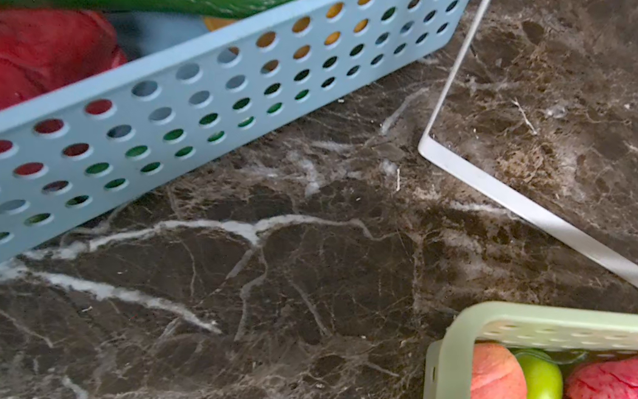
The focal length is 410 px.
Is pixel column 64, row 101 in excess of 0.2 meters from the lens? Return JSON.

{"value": false}

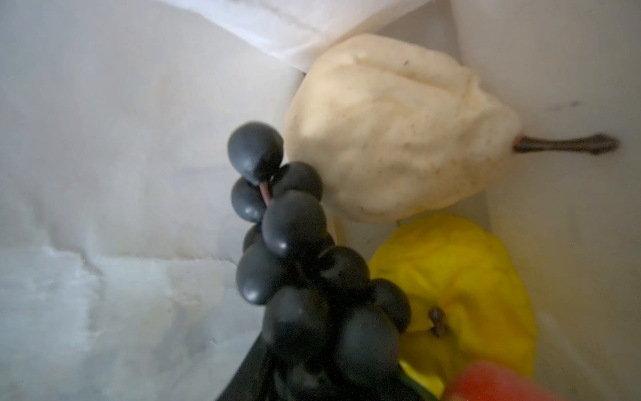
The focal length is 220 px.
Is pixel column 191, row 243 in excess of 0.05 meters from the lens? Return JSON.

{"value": true}

